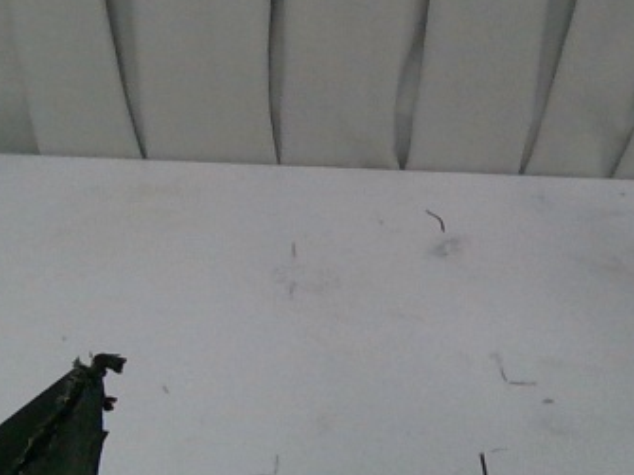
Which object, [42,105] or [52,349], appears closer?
[52,349]

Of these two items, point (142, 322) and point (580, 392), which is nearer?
point (580, 392)

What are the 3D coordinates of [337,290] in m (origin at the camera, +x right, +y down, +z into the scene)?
(0.015, 0.038, 0.546)

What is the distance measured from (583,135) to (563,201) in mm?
64

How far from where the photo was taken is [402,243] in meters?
0.600

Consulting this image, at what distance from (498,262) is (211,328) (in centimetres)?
22.6

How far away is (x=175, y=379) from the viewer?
467 millimetres

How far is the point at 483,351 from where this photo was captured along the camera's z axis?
494 mm

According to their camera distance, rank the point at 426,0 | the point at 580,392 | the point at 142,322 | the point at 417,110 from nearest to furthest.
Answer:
1. the point at 580,392
2. the point at 142,322
3. the point at 426,0
4. the point at 417,110

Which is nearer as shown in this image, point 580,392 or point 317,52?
point 580,392

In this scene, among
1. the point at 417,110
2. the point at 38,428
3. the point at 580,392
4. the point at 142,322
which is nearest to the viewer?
the point at 38,428

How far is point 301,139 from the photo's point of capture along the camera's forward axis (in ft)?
2.235

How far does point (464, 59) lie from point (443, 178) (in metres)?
0.119

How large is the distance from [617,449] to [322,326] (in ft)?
0.649

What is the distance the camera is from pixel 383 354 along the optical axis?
0.490 meters

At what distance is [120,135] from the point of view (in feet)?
2.256

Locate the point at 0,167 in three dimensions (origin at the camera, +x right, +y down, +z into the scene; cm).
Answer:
(-28.8, -6.4, 69.1)

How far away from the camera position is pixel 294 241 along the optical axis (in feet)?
1.965

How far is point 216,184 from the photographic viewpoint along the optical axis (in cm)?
67.2

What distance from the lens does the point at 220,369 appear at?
0.475 m

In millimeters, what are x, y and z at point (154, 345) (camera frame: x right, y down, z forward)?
(-105, 69, 494)

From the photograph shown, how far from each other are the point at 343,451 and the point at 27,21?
0.427 metres
